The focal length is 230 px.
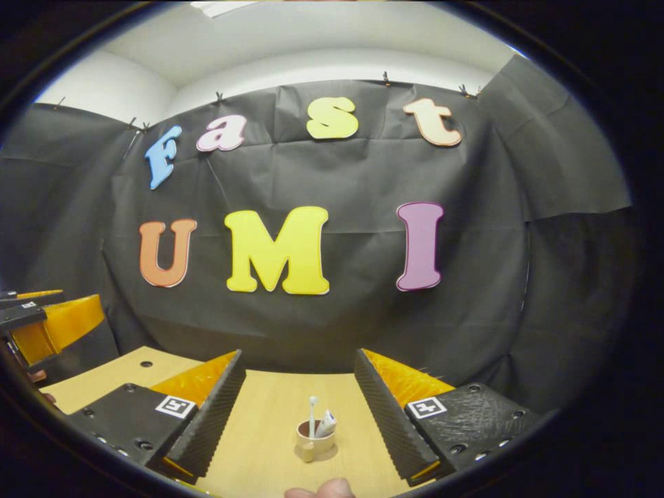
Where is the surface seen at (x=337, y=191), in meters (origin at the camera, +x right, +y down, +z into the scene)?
(0.022, -0.207, 0.689)

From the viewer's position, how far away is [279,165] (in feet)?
2.351

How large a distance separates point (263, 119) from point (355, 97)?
0.407 m

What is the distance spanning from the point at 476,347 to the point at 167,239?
1.282 meters

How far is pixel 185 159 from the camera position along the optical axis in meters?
0.720

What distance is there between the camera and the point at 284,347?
0.653 metres

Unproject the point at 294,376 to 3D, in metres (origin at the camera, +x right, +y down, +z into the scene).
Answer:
(-0.108, 0.476, 0.610)

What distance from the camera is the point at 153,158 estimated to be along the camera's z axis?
72.4cm

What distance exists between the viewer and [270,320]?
65.0cm

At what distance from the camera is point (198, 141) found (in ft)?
2.371

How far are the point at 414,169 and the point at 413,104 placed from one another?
394 mm

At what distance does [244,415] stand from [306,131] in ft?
3.459

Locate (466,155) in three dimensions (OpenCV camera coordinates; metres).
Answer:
(0.529, -0.401, 0.663)

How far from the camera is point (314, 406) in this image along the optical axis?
1.489 ft

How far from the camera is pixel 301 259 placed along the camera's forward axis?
66.5 centimetres

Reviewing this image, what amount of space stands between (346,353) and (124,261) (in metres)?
1.029

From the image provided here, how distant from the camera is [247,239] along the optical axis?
0.676 metres

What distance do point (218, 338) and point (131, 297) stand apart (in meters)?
0.491
